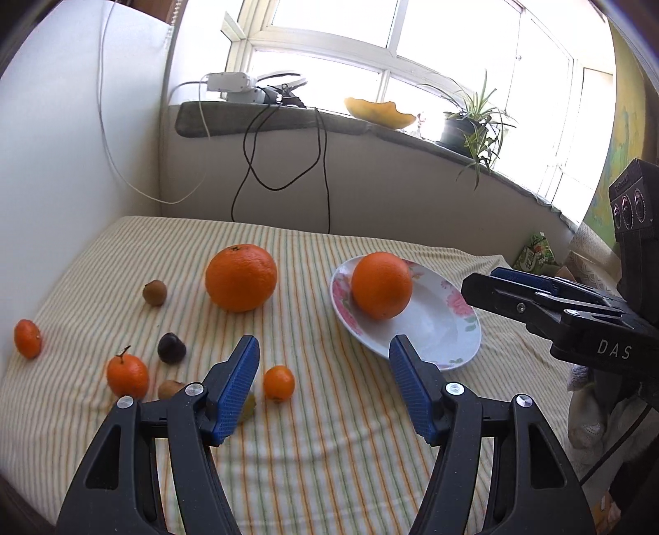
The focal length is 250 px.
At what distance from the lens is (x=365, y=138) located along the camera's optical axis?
490 mm

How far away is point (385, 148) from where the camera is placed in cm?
50.8

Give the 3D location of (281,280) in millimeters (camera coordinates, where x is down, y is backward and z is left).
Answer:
(8, -293, 50)

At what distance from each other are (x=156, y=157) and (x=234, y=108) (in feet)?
0.68

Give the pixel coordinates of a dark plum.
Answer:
[171,348]

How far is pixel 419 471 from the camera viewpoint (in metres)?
0.14

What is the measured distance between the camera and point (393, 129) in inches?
20.19

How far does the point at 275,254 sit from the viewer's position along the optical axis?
33.1cm

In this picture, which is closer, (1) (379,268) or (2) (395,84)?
(1) (379,268)

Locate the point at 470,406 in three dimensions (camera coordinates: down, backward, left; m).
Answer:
(0.041, -0.061, -0.045)

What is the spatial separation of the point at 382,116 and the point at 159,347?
0.57 m

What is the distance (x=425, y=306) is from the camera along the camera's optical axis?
0.962 ft

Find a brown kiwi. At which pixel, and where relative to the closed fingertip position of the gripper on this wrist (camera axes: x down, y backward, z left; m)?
[155, 292], offset (-0.016, -0.078, 0.167)

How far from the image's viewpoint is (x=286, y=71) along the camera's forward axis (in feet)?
2.49

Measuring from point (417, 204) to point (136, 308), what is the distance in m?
0.62

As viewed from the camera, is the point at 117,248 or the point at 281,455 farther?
the point at 117,248

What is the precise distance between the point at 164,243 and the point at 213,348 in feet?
0.63

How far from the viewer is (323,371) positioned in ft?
0.67

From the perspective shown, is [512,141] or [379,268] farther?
[512,141]
